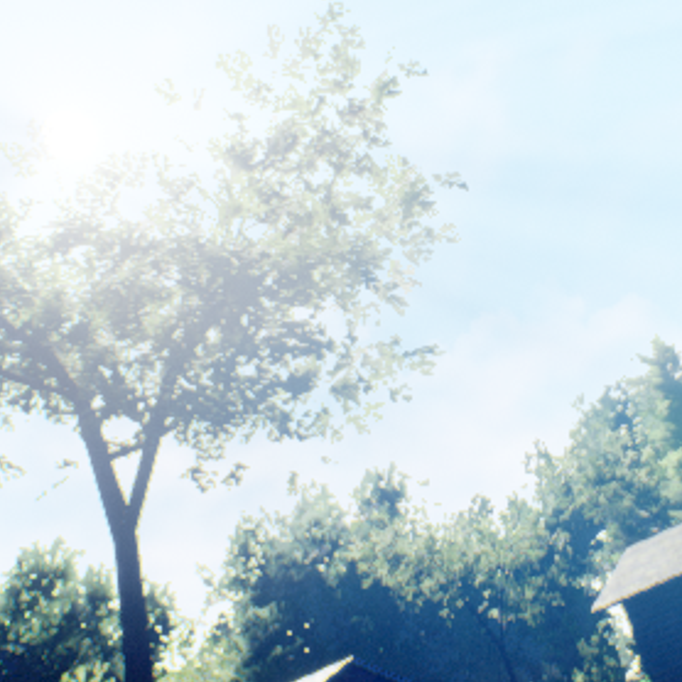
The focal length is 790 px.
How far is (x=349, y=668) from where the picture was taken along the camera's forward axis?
3327 cm

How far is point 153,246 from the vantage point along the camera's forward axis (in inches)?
807

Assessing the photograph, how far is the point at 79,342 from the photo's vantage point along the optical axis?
23.3 m

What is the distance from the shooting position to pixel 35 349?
74.8ft

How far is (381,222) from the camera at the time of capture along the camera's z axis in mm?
19834

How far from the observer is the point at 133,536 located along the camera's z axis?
1899 cm

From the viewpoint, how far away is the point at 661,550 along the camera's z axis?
26.7 metres

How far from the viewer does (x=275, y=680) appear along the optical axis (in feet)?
264
